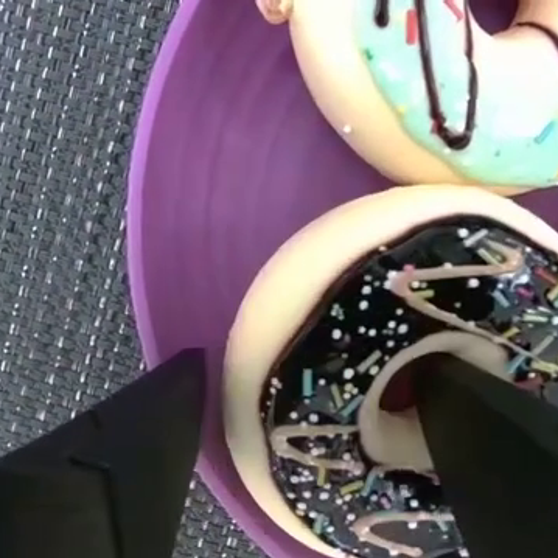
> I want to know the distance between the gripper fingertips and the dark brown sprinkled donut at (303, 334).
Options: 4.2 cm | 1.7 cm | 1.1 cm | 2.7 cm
2.7 cm
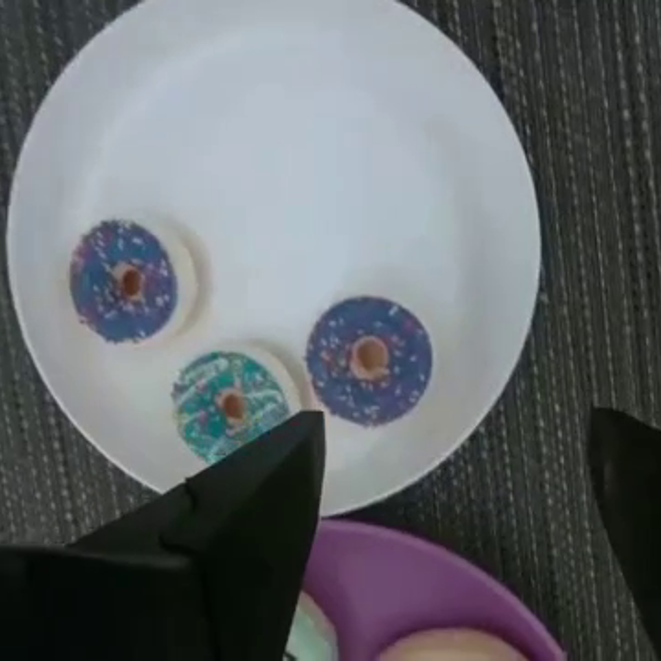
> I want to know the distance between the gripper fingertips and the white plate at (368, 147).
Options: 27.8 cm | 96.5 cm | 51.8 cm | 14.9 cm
14.9 cm
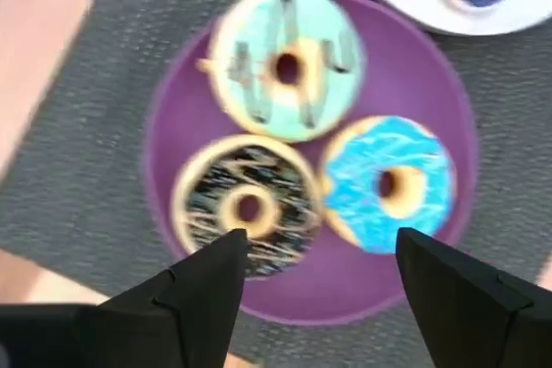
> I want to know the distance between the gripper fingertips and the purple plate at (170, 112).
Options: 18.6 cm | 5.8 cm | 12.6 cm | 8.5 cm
12.6 cm
